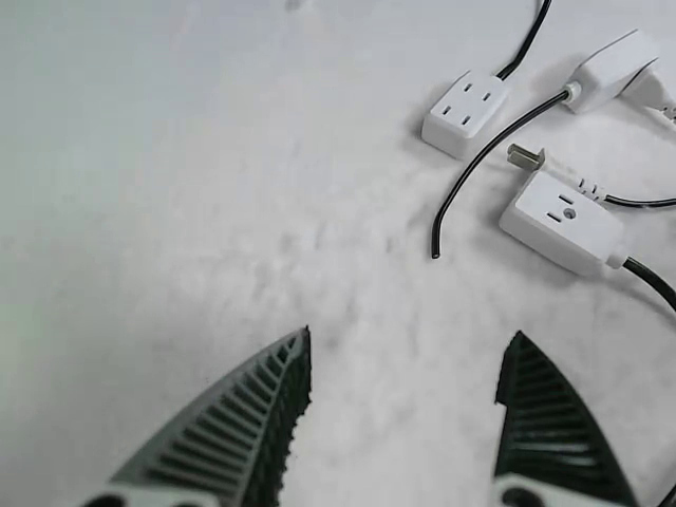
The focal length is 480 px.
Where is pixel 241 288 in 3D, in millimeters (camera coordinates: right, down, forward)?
(-47, 16, 227)

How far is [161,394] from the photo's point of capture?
0.670 feet

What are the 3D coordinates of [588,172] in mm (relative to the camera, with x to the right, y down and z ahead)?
(133, -44, 256)

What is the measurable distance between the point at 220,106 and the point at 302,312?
0.464 feet

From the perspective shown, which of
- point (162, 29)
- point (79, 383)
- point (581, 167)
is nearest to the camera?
point (79, 383)

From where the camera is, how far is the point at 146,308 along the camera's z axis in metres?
0.22

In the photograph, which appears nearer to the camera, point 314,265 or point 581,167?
point 314,265

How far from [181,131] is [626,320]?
24.9 cm

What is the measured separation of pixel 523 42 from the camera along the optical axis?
1.001 ft

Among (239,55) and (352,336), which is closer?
(352,336)

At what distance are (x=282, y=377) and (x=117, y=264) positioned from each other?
16.4 cm

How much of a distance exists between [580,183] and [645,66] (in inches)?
3.23

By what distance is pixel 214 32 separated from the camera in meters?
0.32

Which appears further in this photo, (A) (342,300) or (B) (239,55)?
(B) (239,55)

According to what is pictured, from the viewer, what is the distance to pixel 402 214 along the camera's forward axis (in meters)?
0.24

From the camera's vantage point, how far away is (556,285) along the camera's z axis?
8.86 inches

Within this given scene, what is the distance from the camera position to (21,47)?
314 millimetres

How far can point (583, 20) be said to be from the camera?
0.31 meters

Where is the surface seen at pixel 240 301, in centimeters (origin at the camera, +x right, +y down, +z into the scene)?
(-4.6, 2.2, 22.4)

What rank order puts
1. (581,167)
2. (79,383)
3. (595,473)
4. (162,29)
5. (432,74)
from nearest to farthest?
(595,473) < (79,383) < (581,167) < (432,74) < (162,29)

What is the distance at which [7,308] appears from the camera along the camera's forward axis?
22.4 centimetres

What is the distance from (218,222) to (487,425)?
6.22 inches

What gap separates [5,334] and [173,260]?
0.08 m
